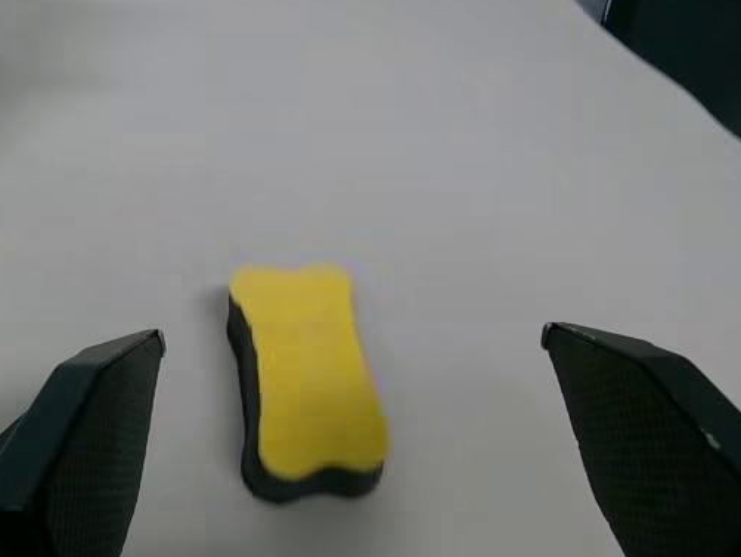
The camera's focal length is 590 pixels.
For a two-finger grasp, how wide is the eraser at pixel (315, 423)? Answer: ~3.5 centimeters
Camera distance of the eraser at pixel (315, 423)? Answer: ~14.6 centimeters
